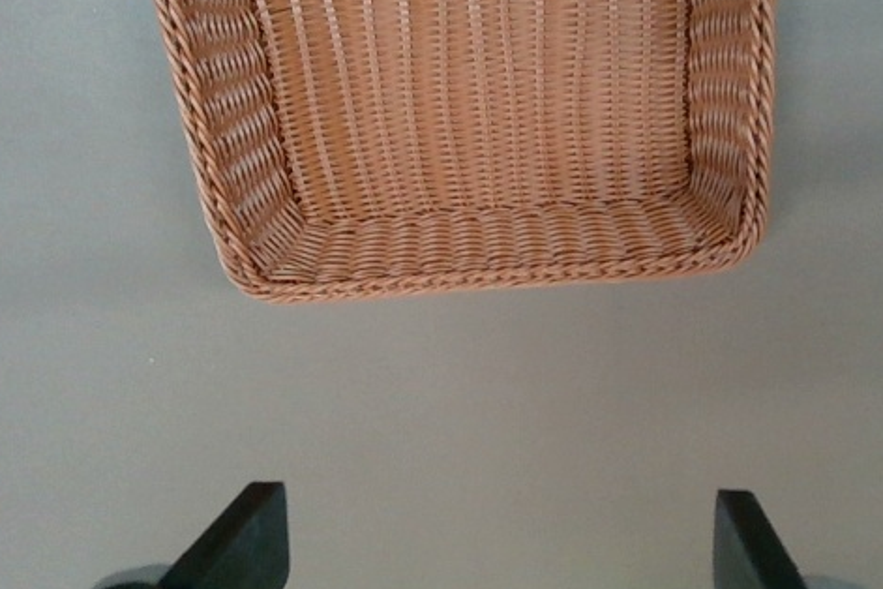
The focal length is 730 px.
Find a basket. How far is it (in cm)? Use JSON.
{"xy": [460, 75], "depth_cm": 47.2}
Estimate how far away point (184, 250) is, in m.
0.51
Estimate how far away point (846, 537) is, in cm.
62.6
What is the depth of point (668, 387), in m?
0.57
